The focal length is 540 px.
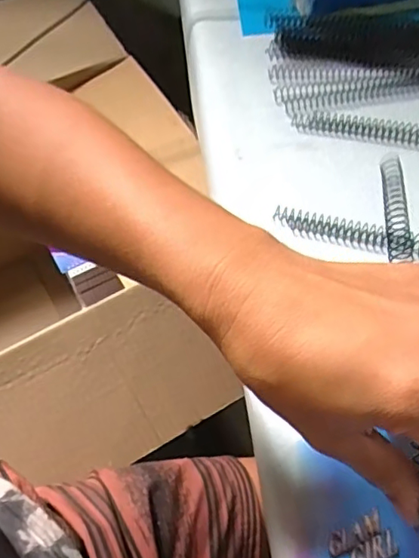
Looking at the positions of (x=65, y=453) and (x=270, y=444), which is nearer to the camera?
(x=270, y=444)

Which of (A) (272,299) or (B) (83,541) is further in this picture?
(B) (83,541)

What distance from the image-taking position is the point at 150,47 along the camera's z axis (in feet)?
3.39

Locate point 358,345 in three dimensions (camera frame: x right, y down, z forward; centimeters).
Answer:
(4.9, 2.2, 17.6)

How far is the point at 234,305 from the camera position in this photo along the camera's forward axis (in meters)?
0.20

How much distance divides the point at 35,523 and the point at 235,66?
46.9cm

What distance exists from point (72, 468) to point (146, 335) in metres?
0.16

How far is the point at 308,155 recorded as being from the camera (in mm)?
514

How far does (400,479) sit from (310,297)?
8.0 centimetres

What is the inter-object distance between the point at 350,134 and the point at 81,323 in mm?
319

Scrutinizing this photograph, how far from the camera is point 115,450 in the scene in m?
0.56

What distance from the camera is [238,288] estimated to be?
0.644 ft

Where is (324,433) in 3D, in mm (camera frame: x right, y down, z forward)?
(42, 57, 192)

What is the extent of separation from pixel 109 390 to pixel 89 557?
0.19 meters

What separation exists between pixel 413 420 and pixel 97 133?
0.588ft

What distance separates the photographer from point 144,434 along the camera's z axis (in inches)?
22.46

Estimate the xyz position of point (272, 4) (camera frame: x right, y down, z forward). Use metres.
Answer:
(0.067, -0.280, 0.612)

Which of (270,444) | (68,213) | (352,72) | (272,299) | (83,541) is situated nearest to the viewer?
(272,299)

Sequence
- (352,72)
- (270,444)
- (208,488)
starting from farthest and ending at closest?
(352,72)
(208,488)
(270,444)

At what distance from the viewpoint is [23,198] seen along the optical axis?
25.4cm

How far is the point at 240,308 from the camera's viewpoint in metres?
0.19

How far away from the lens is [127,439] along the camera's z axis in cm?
56.5

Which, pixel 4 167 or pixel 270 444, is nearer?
pixel 4 167
